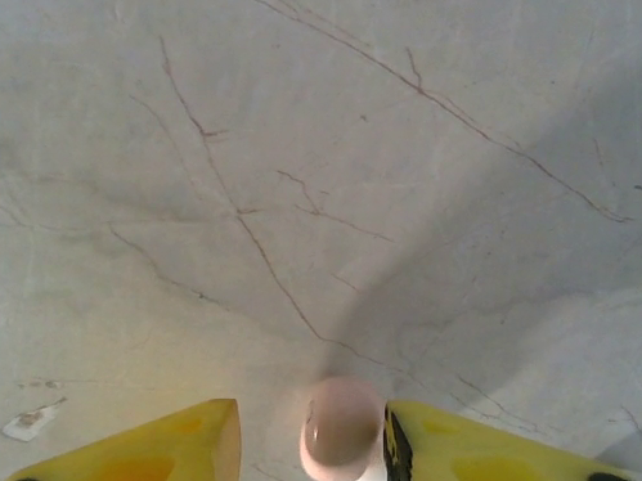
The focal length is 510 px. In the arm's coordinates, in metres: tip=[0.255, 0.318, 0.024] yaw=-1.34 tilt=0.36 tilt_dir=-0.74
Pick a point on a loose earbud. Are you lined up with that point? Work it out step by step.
Loose earbud: pixel (339, 431)
Spot straight below the gripper: (302, 407)
Error right in the image ≈ 0.006 m
Error up in the image ≈ -0.004 m
Image right, in the arm's axes = (cos(yaw), sin(yaw)) = (cos(-1.34), sin(-1.34)) = (0.229, -0.973)
Image up, in the arm's axes = (-sin(yaw), cos(yaw)) = (0.973, 0.229)
Move = error right · image right + error up · image up = 0.006 · (0.229, -0.973) + (-0.004) · (0.973, 0.229) = (-0.003, -0.007) m
Goal = tip + move = (0.255, 0.318) + (-0.003, -0.007) = (0.252, 0.311) m
Length of the move = √((-0.003)² + (-0.007)²) = 0.008 m
Lined up (within 0.02 m)? 0.008 < 0.02, so yes
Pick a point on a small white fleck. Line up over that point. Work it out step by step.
Small white fleck: pixel (31, 419)
Spot straight below the gripper: (302, 407)
Error right in the image ≈ -0.049 m
Error up in the image ≈ 0.003 m
Image right, in the arm's axes = (cos(yaw), sin(yaw)) = (cos(-1.34), sin(-1.34)) = (0.229, -0.973)
Image up, in the arm's axes = (-sin(yaw), cos(yaw)) = (0.973, 0.229)
Move = error right · image right + error up · image up = -0.049 · (0.229, -0.973) + 0.003 · (0.973, 0.229) = (-0.008, 0.048) m
Goal = tip + move = (0.255, 0.318) + (-0.008, 0.048) = (0.247, 0.366) m
Length of the move = √((-0.008)² + 0.048²) = 0.049 m
Lined up before moving (within 0.02 m)? 0.049 ≥ 0.02, so no
